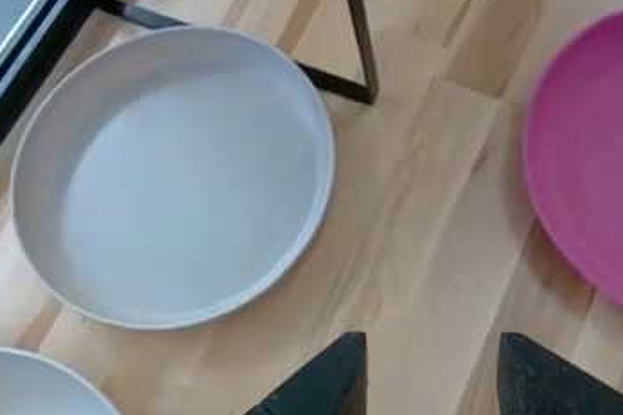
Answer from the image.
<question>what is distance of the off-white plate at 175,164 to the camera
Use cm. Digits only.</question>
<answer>35.0</answer>
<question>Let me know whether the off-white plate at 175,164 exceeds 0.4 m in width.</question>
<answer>No</answer>
